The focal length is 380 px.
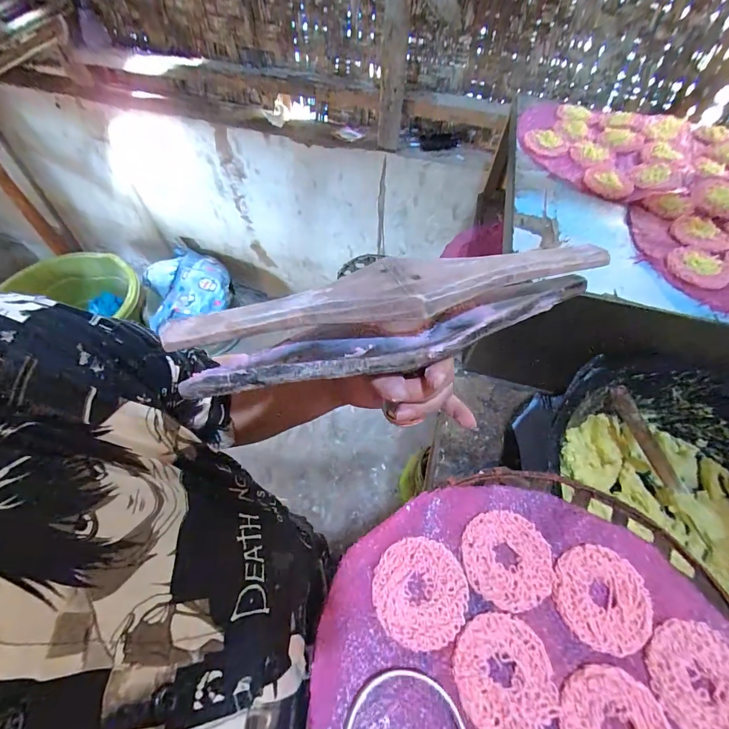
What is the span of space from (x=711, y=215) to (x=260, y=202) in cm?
125.1

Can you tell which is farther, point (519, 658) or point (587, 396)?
point (587, 396)

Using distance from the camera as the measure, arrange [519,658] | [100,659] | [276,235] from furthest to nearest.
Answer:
1. [276,235]
2. [519,658]
3. [100,659]

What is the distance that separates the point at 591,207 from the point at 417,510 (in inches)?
22.02

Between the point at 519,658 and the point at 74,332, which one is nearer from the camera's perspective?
the point at 74,332

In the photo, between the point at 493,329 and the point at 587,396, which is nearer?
the point at 493,329

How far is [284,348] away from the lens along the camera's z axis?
230 mm

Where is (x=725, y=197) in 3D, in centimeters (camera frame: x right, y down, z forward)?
(59.0, -27.3, 60.1)

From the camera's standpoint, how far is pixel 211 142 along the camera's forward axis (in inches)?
46.48

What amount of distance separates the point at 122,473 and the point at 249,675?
13.7 centimetres

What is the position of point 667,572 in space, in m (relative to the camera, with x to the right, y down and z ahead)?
(0.278, 0.190, 0.346)

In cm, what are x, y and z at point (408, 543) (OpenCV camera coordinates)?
(3.9, 15.8, 33.9)

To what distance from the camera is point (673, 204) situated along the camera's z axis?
59.8 centimetres

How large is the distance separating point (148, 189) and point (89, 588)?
1.601 metres

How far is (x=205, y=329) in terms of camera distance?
204 mm

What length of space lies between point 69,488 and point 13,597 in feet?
0.143

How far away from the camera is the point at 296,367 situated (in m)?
0.218

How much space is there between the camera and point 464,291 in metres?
0.209

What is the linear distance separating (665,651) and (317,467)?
112.2 cm

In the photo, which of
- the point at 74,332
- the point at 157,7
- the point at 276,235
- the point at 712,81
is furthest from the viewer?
the point at 276,235

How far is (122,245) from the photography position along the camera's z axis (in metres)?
1.670

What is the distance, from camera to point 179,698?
190 millimetres

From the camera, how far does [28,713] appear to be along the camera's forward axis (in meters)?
0.146
